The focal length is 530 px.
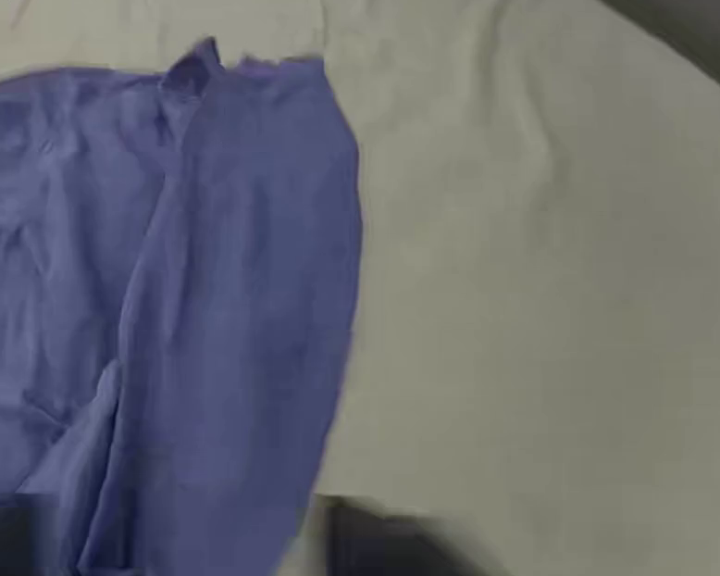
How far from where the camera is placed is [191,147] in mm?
343

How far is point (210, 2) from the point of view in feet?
2.016

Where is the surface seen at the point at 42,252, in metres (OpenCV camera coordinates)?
(-0.192, -0.022, 0.278)

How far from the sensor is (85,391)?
22.8 centimetres

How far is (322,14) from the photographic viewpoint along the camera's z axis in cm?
59.1

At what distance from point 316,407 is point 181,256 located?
4.51 inches

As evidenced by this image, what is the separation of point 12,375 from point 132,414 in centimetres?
7.4

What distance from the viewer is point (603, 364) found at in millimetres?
280

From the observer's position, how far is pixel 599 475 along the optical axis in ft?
0.775

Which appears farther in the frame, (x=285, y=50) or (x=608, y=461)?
(x=285, y=50)

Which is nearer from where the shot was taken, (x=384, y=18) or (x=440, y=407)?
(x=440, y=407)

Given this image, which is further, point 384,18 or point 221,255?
point 384,18

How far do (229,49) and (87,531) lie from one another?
482 mm

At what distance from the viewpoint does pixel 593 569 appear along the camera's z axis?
20.6 cm

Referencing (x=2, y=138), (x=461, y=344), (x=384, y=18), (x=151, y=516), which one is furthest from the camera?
(x=384, y=18)

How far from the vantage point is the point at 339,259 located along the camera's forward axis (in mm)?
309

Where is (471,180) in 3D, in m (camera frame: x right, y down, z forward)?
(0.083, -0.075, 0.377)

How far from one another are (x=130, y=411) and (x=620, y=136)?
0.455 meters

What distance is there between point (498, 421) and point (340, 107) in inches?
11.43

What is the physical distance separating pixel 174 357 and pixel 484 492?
0.525 ft

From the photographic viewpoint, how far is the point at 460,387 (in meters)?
0.262

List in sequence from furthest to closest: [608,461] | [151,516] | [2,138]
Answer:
[2,138]
[608,461]
[151,516]

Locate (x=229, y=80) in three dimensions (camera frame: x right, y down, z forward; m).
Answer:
(-0.105, -0.179, 0.420)
